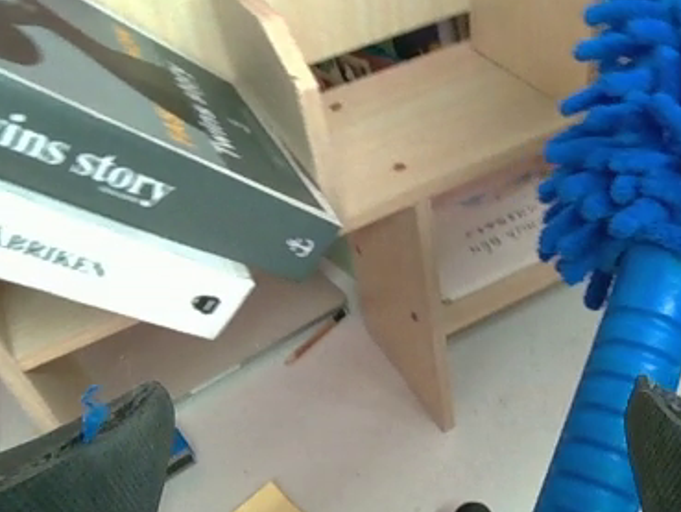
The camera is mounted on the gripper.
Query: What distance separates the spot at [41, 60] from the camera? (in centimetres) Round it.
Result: Roughly 31 cm.
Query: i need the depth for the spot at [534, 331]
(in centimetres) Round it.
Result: Roughly 66 cm.
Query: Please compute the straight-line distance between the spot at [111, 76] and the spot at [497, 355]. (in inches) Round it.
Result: Roughly 17 in.
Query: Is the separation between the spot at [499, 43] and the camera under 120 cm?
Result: Yes.
